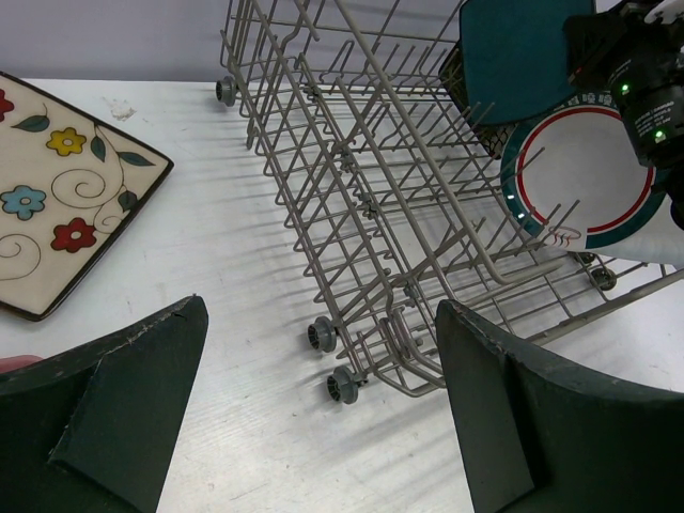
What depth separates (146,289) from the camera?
0.393m

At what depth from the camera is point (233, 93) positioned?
0.519 m

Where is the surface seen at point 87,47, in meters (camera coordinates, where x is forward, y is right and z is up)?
(0.458, -0.272, 0.235)

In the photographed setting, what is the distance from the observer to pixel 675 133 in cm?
34.9

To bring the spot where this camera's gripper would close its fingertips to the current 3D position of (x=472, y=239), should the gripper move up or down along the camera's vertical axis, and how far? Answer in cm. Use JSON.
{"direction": "up", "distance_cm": 2.9}

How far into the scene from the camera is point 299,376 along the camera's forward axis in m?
0.406

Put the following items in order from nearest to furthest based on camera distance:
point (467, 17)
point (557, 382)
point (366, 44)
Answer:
point (557, 382)
point (366, 44)
point (467, 17)

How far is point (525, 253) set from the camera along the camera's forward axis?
1.940 feet

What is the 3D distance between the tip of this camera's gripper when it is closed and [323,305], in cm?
30.6

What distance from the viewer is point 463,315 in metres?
0.120

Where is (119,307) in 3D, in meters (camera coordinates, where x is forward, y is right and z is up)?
(0.376, -0.193, -0.042)

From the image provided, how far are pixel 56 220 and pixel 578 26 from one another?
551mm

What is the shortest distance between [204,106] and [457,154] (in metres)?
0.375

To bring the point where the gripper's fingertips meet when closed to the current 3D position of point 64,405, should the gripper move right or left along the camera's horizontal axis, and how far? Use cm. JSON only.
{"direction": "left", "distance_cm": 4.3}

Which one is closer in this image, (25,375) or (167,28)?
(25,375)

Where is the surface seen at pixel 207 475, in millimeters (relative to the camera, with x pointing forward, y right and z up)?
(337, -102, -174)

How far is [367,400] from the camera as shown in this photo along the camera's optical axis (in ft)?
1.373

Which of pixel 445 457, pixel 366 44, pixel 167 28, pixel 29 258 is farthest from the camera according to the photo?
pixel 167 28

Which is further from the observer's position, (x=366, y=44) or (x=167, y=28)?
(x=167, y=28)

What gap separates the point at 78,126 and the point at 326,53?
333 mm

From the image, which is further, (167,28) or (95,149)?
(167,28)

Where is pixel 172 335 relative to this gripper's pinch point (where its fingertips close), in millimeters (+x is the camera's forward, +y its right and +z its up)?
(-28, -41, -5)

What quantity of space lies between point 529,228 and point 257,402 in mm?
441

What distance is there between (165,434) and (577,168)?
57.9 cm

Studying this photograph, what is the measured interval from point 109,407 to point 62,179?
0.399m

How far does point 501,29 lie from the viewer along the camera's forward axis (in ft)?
1.759

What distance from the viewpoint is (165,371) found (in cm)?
11.5
